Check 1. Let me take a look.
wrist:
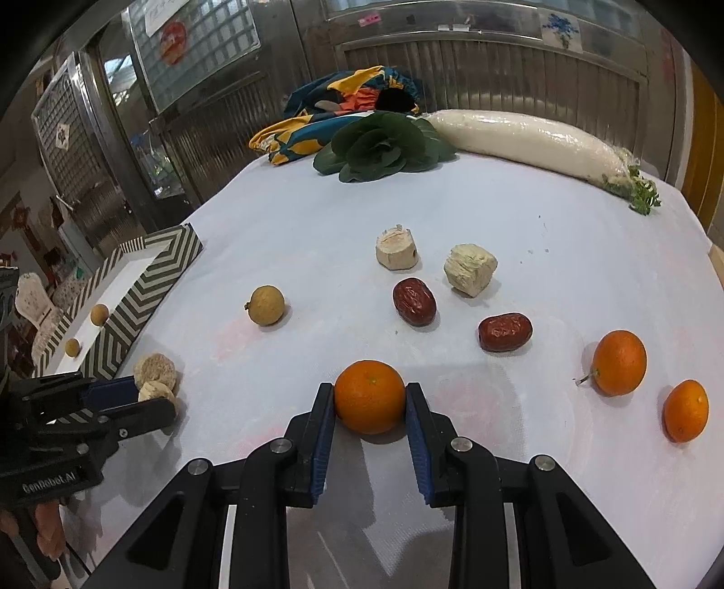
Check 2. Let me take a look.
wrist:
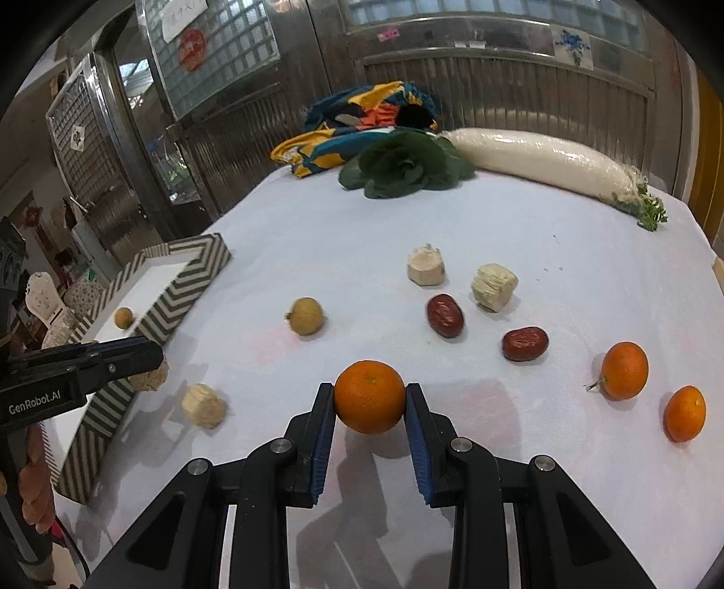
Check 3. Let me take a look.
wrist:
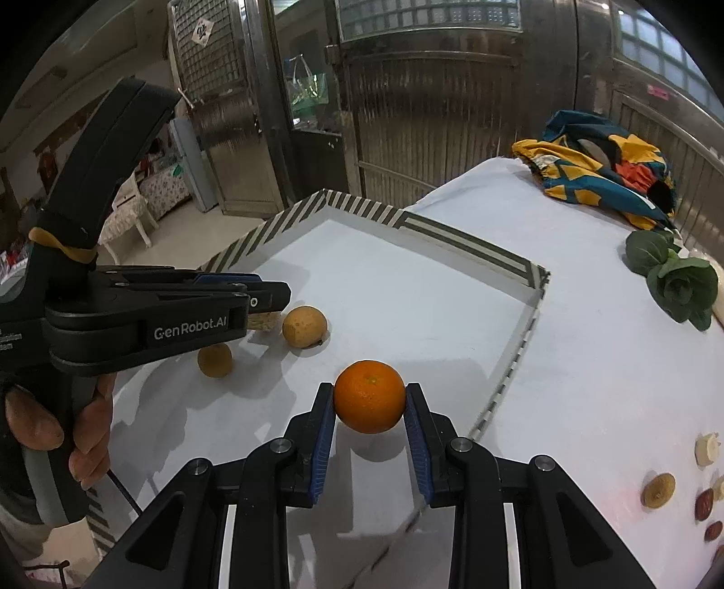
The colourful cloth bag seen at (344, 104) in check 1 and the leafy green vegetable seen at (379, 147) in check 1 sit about 23 cm from each other.
